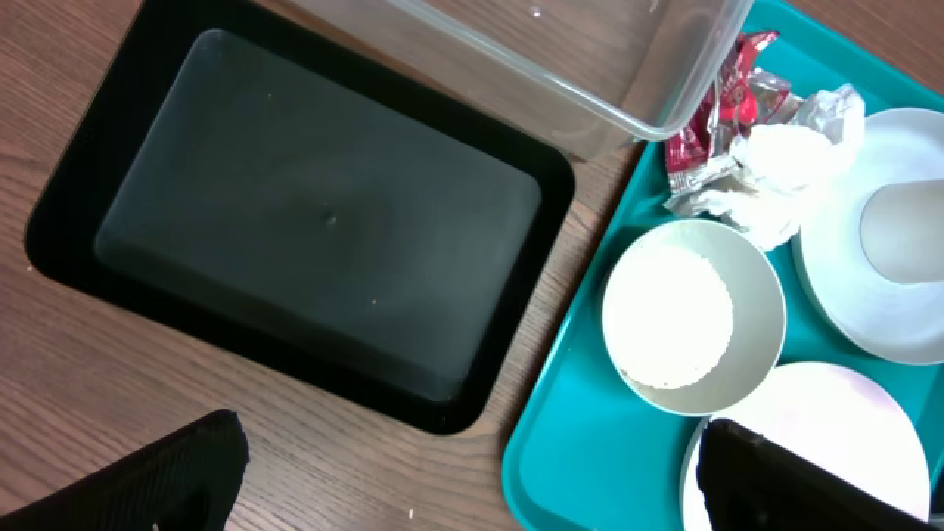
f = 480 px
**to point at the teal tray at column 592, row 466 how must the gripper move in left right and up down
A) left by 8.2 centimetres, then down by 19.5 centimetres
B) right by 8.2 centimetres, then down by 19.5 centimetres
C) right by 8.2 centimetres, then up by 19.5 centimetres
D) left by 8.2 centimetres, then up by 19.5 centimetres**
B

**How far forward must the end effector still travel before its fingertips draw even with the white plate at column 887, row 314?
A) 23.6 centimetres
B) 11.5 centimetres**
A

**Along the approach axis, how far is the teal tray ahead of the jaws?
A) 16.4 centimetres
B) 26.8 centimetres**
A

**Suppose you drive the end effector forward by 10 centimetres. Would you still come up short of the small pale ceramic bowl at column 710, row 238?
A) Yes
B) No**
A

